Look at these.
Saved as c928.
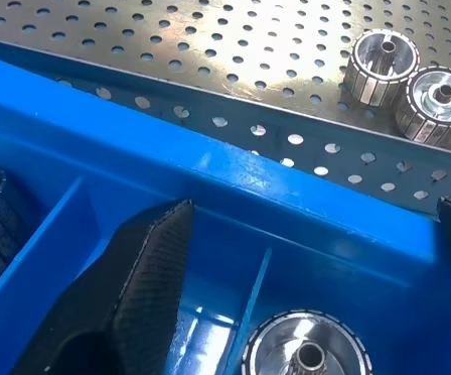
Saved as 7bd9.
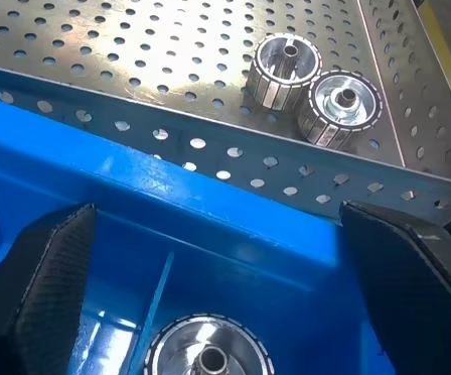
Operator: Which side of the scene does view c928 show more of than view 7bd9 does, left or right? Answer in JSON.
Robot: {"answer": "left"}
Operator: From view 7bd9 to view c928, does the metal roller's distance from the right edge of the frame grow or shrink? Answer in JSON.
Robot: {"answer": "shrink"}
